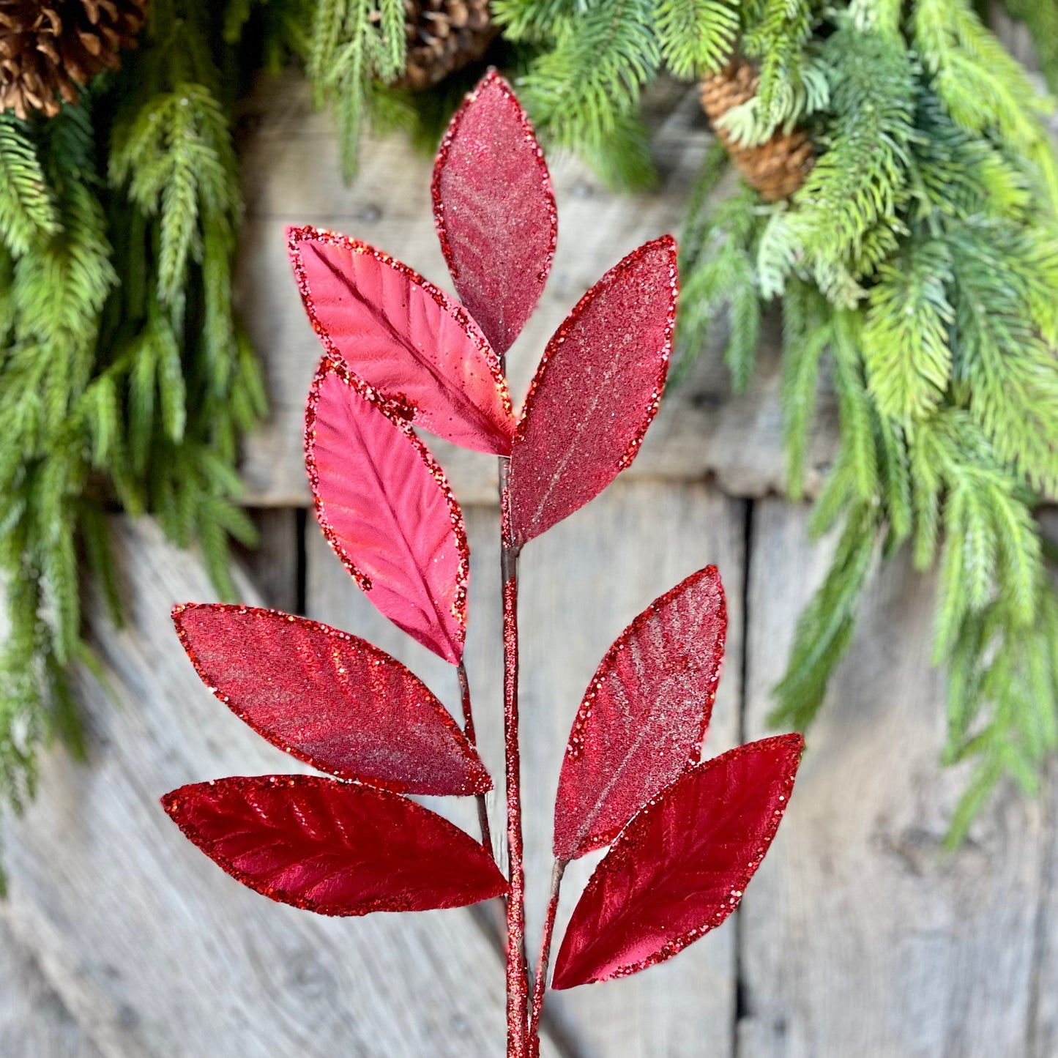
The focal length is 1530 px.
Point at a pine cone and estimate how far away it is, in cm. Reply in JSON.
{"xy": [769, 156], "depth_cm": 65.6}
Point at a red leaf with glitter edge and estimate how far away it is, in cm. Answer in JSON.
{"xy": [333, 846], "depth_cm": 49.6}
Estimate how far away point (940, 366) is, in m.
0.65
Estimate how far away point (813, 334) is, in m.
0.73
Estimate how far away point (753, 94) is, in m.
0.63
